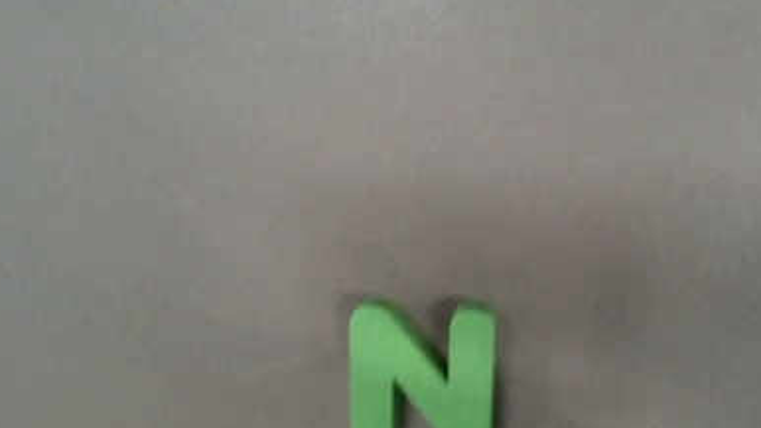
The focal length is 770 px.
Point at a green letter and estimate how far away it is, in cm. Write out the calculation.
Location: (395, 363)
Endpoints: (351, 379), (493, 379)
Size in the image = 493 - 351 = 142 px
Actual size: about 3.0 cm
Depth = focal length * actual size / size in the image = 770 * 3.0 / 142 = 16.3 cm
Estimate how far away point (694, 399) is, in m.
0.159
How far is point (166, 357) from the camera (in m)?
0.170
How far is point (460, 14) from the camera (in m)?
0.150
